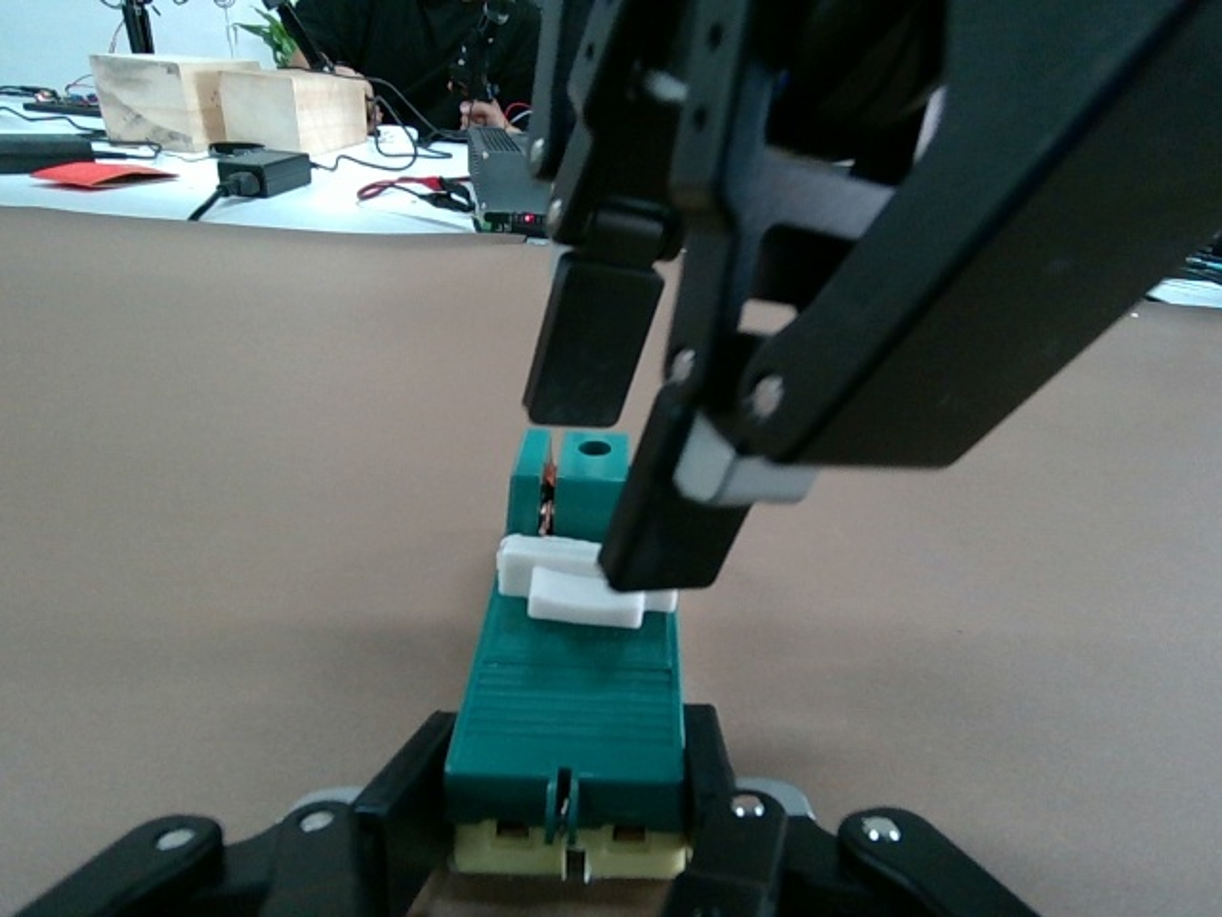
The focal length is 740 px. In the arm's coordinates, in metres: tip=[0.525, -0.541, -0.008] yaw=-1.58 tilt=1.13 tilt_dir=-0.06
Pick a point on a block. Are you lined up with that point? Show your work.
Block: at (575, 690)
Going straight down, the gripper lands at: (570, 746)
Gap right in the picture ≈ 0.000 m
Gap up in the picture ≈ -0.012 m, after correcting for the viewing angle (in raw pixels, the point is above the landing spot)
Picture right, in the arm's axes = (cos(yaw), sin(yaw)) = (cos(-1.58), sin(-1.58)) = (-0.009, -1.000)
Picture up, in the arm's axes = (-sin(yaw), cos(yaw)) = (1.000, -0.009)
Move = gap right × picture right + gap up × picture up = 0.000 × (-0.009, -1.000) + (-0.012) × (1.000, -0.009) = (-0.012, 0.000) m
Target = tip + move = (0.525, -0.541) + (-0.012, 0.000) = (0.513, -0.541) m
Length of the move = √((-0.012)² + 0.000²) = 0.012 m
Lined up (within 0.02 m)? 0.012 < 0.02, so yes
